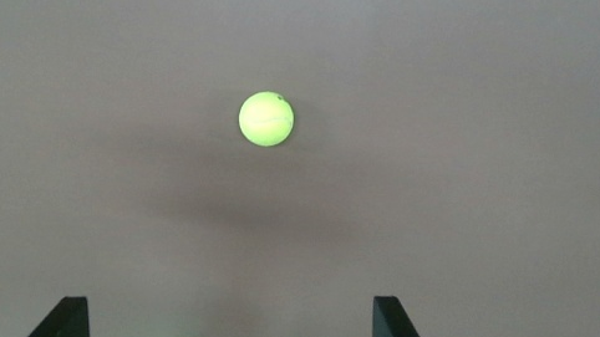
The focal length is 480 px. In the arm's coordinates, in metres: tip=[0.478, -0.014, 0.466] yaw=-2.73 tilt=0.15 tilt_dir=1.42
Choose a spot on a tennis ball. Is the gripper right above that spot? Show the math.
Tennis ball: pixel (265, 113)
Going straight down, the gripper lands at: (282, 96)
Offset right in the image ≈ -0.019 m
Offset up in the image ≈ -0.017 m
Image right, in the arm's axes = (cos(yaw), sin(yaw)) = (cos(-2.73), sin(-2.73)) = (-0.916, -0.400)
Image up, in the arm's axes = (-sin(yaw), cos(yaw)) = (0.400, -0.916)
Move = offset right × image right + offset up × image up = -0.019 × (-0.916, -0.400) + (-0.017) × (0.400, -0.916) = (0.011, 0.023) m
New position = tip + move = (0.478, -0.014) + (0.011, 0.023) = (0.489, 0.009) m
Distance to move = √(0.011² + 0.023²) = 0.025 m
Lined up (within 0.02 m)? 0.025 ≥ 0.02, so no
